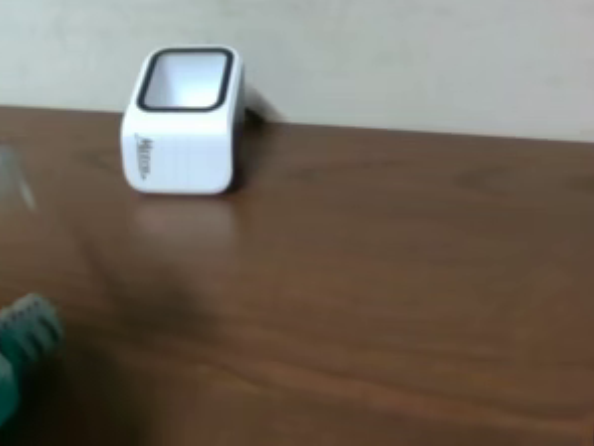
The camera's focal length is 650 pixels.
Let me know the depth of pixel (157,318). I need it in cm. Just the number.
38.3
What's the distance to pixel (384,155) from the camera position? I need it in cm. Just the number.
56.3
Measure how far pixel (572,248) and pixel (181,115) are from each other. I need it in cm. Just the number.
28.7
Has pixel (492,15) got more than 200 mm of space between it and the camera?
yes
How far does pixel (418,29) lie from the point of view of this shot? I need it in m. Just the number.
0.559
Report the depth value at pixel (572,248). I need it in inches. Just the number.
17.3
